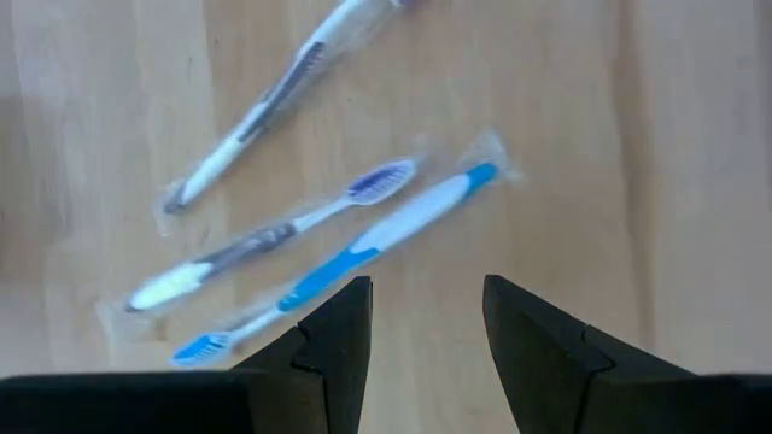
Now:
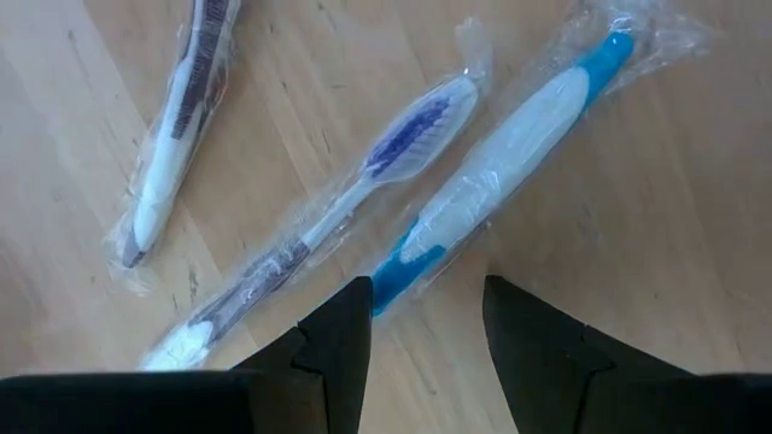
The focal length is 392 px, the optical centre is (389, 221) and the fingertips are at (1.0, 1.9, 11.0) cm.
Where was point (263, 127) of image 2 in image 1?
[293, 152]
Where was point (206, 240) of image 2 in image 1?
[227, 210]
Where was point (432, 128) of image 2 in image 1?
[388, 180]
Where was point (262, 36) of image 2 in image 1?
[311, 105]
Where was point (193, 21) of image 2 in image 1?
[278, 83]
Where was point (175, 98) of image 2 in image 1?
[249, 120]
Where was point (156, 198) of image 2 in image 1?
[209, 173]
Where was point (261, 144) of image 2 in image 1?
[287, 162]
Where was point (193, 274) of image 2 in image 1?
[207, 231]
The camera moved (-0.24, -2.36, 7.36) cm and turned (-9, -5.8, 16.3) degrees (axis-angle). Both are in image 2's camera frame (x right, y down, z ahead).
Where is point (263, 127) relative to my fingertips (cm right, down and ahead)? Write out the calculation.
Match in image 1: (293, 152)
Lens distortion: small
Without the rotation = (293, 152) rotated by (9, 5.8, -16.3) degrees = (307, 114)
Disparity in x = 307 - 263 = 44 px
Pixels from centre = 307 - 389 = -82 px
Depth = (focal length × move right - pixels from centre × move ahead) / disparity = (392 × (-0.24) - (-82) × 7.36) / 44 = (-94.08 - (-603.52)) / 44 = 509.44 / 44 = 11.6 cm
Right of the camera = (x - centre x) × depth / focal length = (263 - 389) × 11.6 / 392 = -3.7 cm
Down from the camera = (y - centre y) × depth / focal length = (127 - 221) × 11.6 / 392 = -2.8 cm
From the fingertips = (right, down, depth) - fingertips = (-3.7, -2.8, 11.6) - (1.0, 1.9, 11.0) = (-4.7, -4.7, 0.6) cm
Would closing now pinch that exact spot? no
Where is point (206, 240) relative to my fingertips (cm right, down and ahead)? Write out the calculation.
Match in image 1: (227, 210)
Lens distortion: small
Without the rotation = (227, 210) rotated by (9, 5.8, -16.3) degrees = (265, 189)
Disparity in x = 265 - 206 = 59 px
Pixels from centre = 265 - 389 = -124 px
Depth = (focal length × move right - pixels from centre × move ahead) / disparity = (392 × (-0.24) - (-124) × 7.36) / 59 = (-94.08 - (-912.64)) / 59 = 818.56 / 59 = 13.9 cm
Right of the camera = (x - centre x) × depth / focal length = (206 - 389) × 13.9 / 392 = -6.5 cm
Down from the camera = (y - centre y) × depth / focal length = (240 - 221) × 13.9 / 392 = 0.7 cm
From the fingertips = (right, down, depth) - fingertips = (-6.5, 0.7, 13.9) - (1.0, 1.9, 11.0) = (-7.5, -1.2, 2.9) cm
Would closing now pinch that exact spot? no
